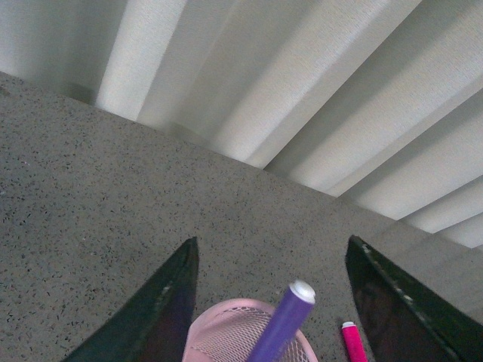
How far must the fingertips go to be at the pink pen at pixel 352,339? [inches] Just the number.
11

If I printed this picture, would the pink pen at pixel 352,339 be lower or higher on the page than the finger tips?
lower

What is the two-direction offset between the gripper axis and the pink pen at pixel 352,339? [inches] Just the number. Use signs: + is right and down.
4, 9

